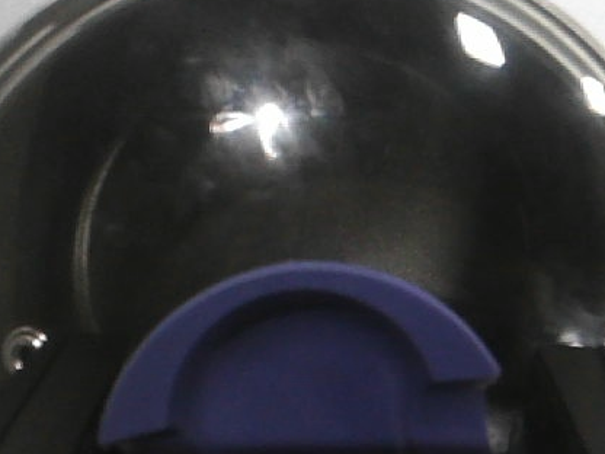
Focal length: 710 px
How far is the point at (458, 208) from me, looking through this camera?
(A) 22.9 centimetres
(B) 68.2 centimetres
(C) 39.5 centimetres
A
Calculate the distance from the point at (35, 434) to the point at (54, 328).
(A) 21.4 centimetres
(B) 12.9 centimetres
B
What's the distance to the point at (422, 102) from the camera position?
(A) 22.1 centimetres
(B) 44.4 centimetres
A
Can you tell how far the point at (96, 320) is from the camera?
(A) 22.4 centimetres
(B) 12.1 centimetres
A
So how far away from us is the point at (205, 201) in this picture?
(A) 22.9 centimetres
(B) 11.8 centimetres
A
Please tell me the depth of the point at (54, 328) as seen from the camera.
(A) 21.0 centimetres
(B) 7.1 centimetres
(C) 4.1 centimetres
(D) 12.2 centimetres
A
Depth of the point at (444, 307) from the viewer?
(A) 18.4 centimetres
(B) 5.5 centimetres
(C) 33.4 centimetres
(D) 10.1 centimetres
D
How much distance separates the camera from the point at (35, 434)?
(A) 8.7 centimetres
(B) 5.1 centimetres
(C) 3.0 centimetres
A
